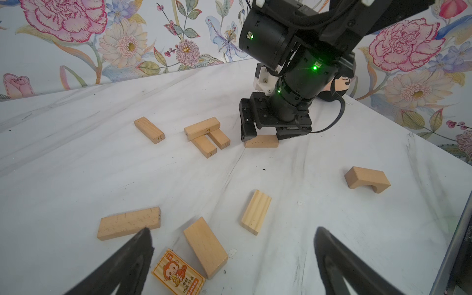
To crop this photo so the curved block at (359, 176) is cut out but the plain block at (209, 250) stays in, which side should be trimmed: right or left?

Right

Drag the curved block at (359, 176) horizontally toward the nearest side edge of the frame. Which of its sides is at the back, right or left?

Left

